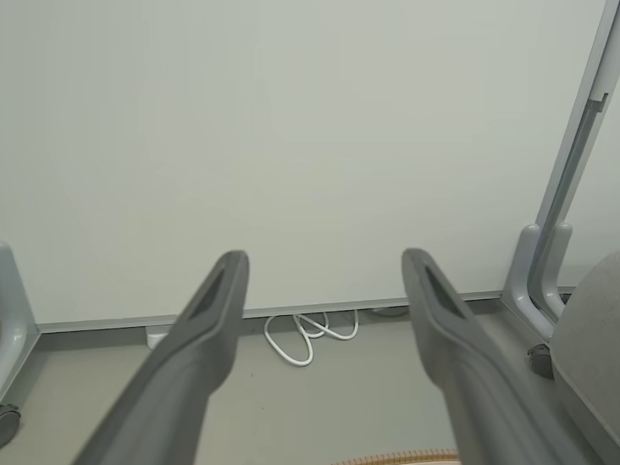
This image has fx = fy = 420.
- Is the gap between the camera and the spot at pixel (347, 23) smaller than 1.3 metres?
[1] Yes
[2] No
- 1
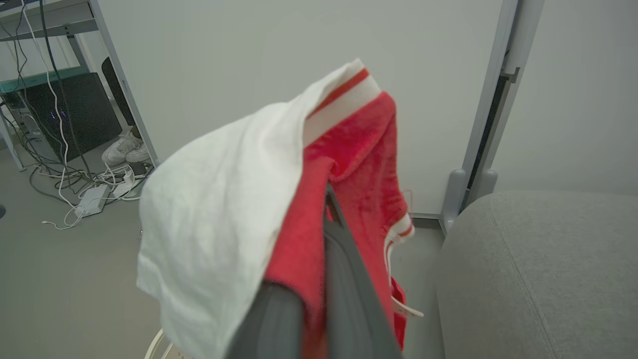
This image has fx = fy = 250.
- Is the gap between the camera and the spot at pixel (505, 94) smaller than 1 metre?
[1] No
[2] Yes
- 2
